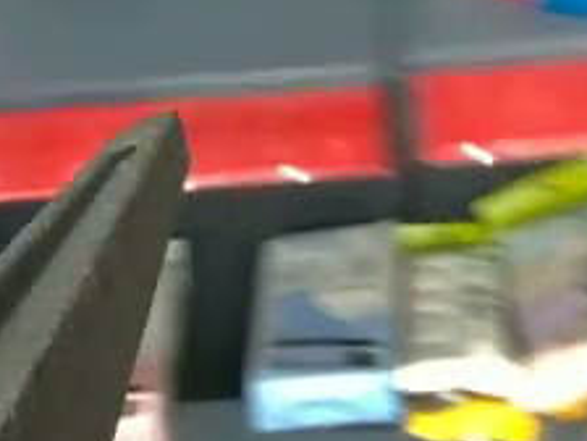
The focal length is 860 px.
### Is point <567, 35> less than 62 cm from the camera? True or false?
true

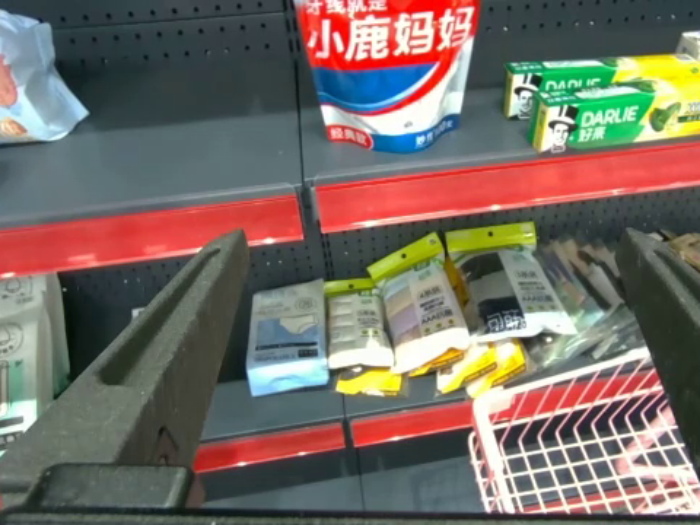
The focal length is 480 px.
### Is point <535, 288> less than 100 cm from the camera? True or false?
true

